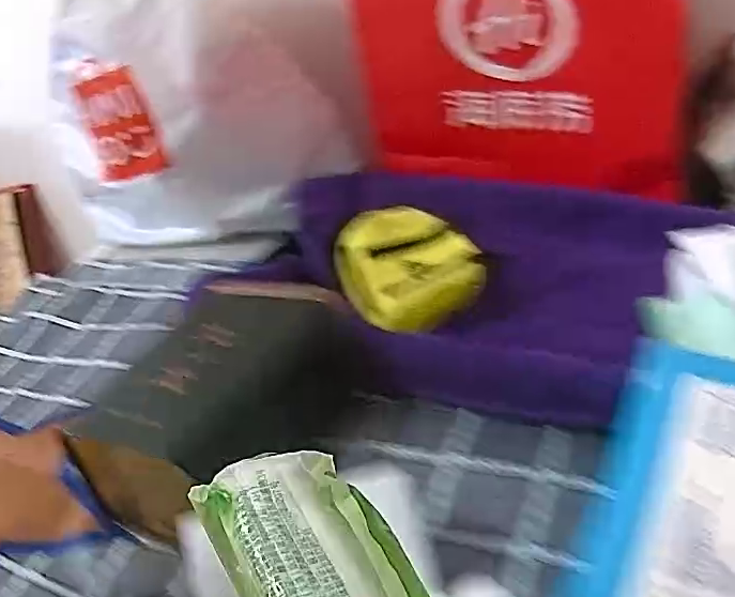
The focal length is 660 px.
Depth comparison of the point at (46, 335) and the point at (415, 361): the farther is the point at (46, 335).
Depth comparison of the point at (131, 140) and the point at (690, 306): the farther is the point at (131, 140).
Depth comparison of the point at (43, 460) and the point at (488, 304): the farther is the point at (488, 304).
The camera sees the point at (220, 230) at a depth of 20 in.
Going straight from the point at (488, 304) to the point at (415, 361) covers 4 in.
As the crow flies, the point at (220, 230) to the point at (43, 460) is 9 in.
